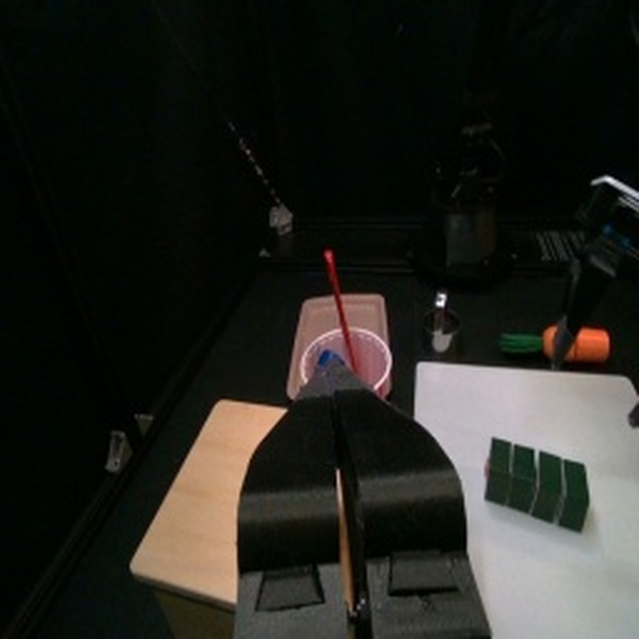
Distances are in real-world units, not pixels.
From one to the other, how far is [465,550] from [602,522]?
0.38 meters

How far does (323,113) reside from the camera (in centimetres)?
81.3

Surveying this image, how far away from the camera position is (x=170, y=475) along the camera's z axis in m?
0.45

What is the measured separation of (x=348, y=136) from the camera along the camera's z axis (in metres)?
0.82

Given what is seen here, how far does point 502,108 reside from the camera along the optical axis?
2.406 ft

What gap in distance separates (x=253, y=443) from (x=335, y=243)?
21.19 inches

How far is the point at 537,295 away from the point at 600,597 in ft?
1.23

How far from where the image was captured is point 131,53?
1.459 ft

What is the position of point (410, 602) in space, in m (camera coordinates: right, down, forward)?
(0.016, 0.039, 0.070)

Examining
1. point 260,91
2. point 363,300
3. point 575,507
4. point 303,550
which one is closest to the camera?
point 303,550

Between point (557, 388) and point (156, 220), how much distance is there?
0.53m

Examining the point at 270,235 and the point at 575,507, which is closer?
the point at 575,507

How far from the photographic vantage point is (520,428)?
0.43m

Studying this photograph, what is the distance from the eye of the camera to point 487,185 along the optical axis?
63.4cm

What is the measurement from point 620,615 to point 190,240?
0.57 meters

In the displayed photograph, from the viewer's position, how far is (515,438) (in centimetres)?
42.4

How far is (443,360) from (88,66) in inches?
19.26

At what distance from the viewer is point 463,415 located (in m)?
0.46

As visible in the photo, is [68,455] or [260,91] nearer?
[68,455]

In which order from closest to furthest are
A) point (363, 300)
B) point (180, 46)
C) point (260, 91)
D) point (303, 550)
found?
1. point (303, 550)
2. point (180, 46)
3. point (363, 300)
4. point (260, 91)

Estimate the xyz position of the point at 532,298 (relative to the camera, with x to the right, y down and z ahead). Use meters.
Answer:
(0.332, -0.027, 0.600)

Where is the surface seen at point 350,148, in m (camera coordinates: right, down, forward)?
(0.063, -0.279, 0.829)

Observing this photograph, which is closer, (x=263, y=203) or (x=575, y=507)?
(x=575, y=507)
